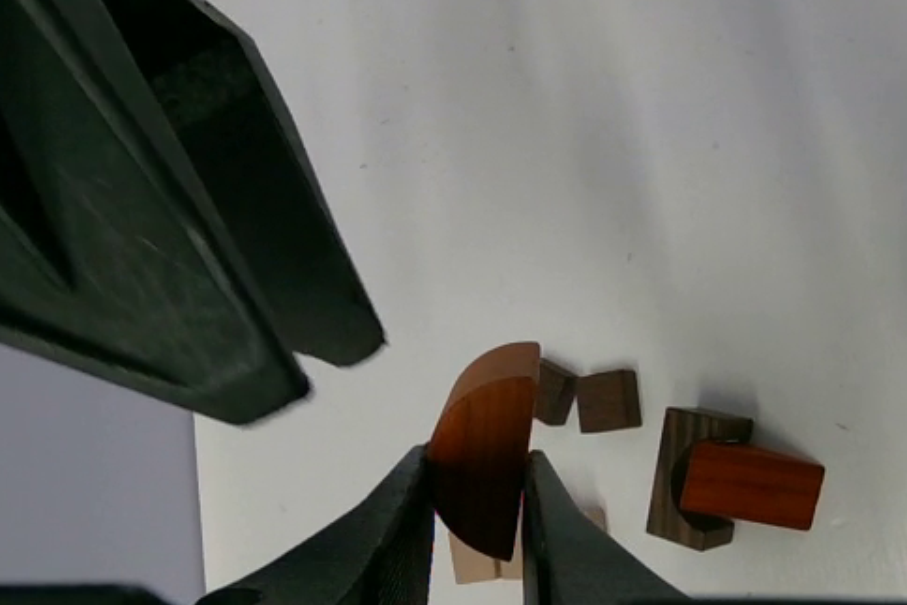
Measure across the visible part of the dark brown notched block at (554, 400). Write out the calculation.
Actual size ≈ 3.3 cm
Edges: (551, 424), (559, 365)
Size in the image = sqrt((559 - 551)^2 + (424 - 365)^2) = 60 px
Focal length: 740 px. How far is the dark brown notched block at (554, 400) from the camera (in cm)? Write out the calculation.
Depth = focal length * actual size / size in the image = 740 * 3.3 / 60 = 40.7 cm
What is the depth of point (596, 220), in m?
0.40
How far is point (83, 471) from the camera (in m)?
0.62
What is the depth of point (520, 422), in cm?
13.3
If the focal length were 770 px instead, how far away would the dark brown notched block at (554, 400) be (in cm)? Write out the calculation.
Depth = focal length * actual size / size in the image = 770 * 3.3 / 60 = 42.4 cm
